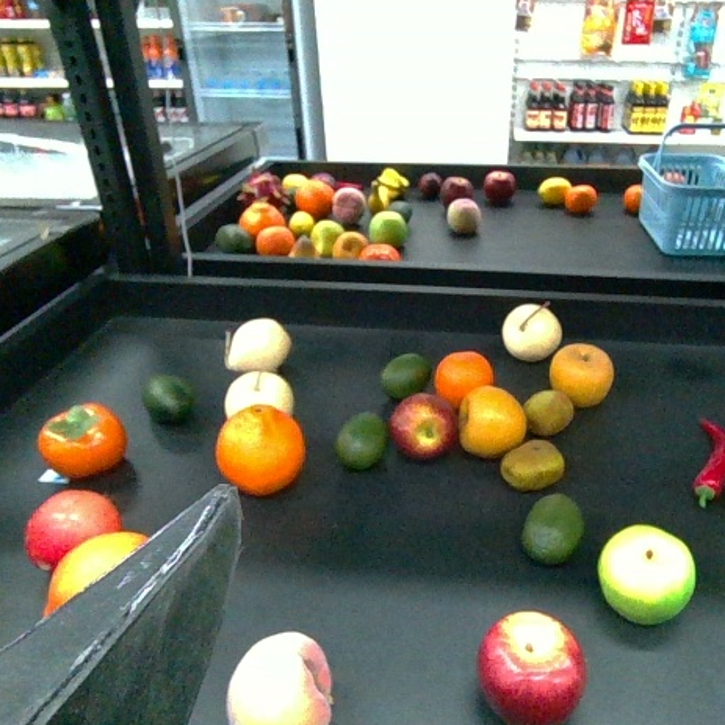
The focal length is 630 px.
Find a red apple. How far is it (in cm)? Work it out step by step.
Location: (531, 669)
Opposite edges: (478, 672), (586, 672)
Span in pixels = 586 - 478 = 108 px
Actual span ≈ 8.0 cm
Distance = focal length · actual span / span in pixels = 630 · 8.0 / 108 = 46.7 cm
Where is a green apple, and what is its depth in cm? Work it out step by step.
Location: (645, 572)
Opposite edges: (624, 617), (668, 531)
Span in pixels = √((668 - 624)² + (617 - 531)²) = 97 px
Actual span ≈ 8.7 cm
Distance = focal length · actual span / span in pixels = 630 · 8.7 / 97 = 56.5 cm
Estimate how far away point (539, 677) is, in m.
0.445
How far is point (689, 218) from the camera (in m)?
1.400
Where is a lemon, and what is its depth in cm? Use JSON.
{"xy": [553, 191], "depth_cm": 180.8}
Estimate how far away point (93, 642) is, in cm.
6.7
